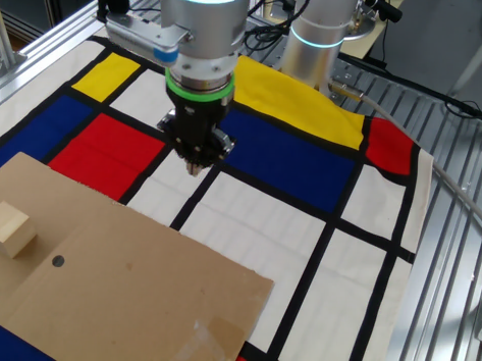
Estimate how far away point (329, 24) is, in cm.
97.2
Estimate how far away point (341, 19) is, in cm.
96.8
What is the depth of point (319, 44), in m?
1.01
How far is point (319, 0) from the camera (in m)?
0.94
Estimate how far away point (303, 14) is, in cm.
98.6
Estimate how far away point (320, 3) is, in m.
0.94
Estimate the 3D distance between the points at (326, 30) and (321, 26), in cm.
1.5
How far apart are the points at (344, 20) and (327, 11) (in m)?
0.05
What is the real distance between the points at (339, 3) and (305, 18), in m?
0.08
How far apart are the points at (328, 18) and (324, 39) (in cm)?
5.0
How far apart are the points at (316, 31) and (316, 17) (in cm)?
3.0
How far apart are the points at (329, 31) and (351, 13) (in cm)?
5.5
